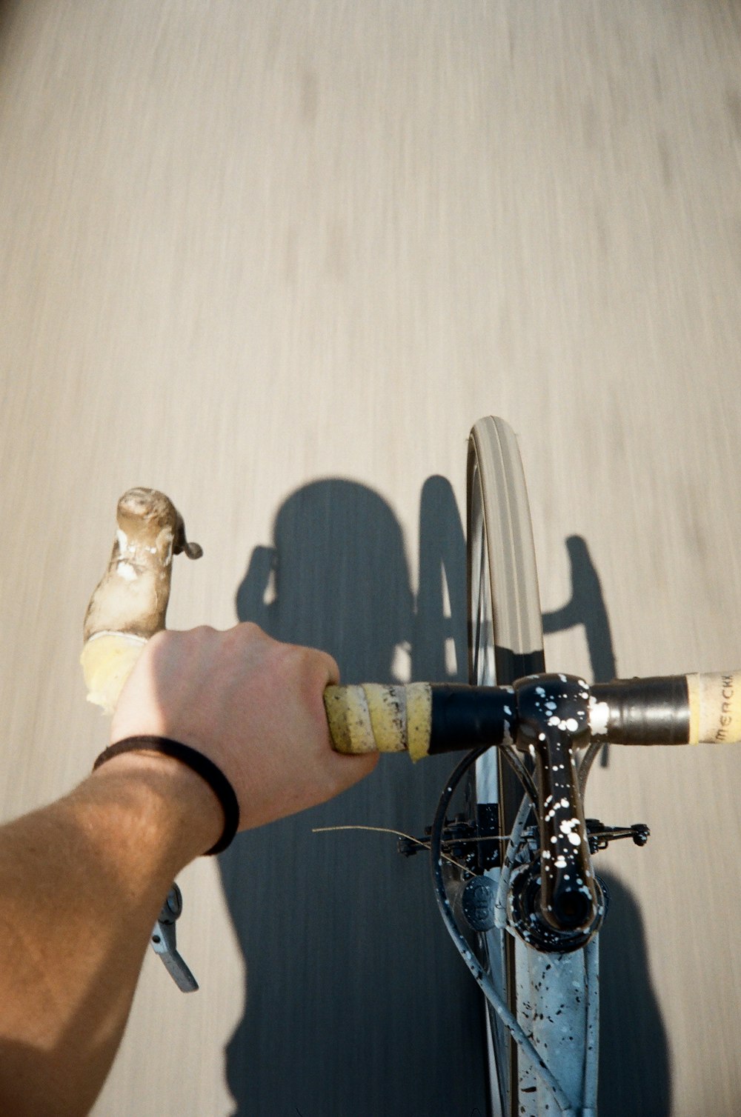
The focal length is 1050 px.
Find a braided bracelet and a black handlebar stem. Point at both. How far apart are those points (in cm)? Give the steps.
Braided bracelet: pixel (195, 767), depth ≈ 47.2 cm
Black handlebar stem: pixel (560, 795), depth ≈ 47.0 cm
Difference across the image ≈ 16.4 cm
Depth difference = 47.2 − 47.0 = 0.2 cm
Straight-line distance = √(difference across the image² + depth difference²) = √(16.4² + 0.2²) = 16.4 cm
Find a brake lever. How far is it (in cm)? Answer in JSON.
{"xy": [170, 941], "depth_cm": 67.1}
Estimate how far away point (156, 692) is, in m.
0.502
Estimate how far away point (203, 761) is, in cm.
47.5
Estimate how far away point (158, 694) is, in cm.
50.1
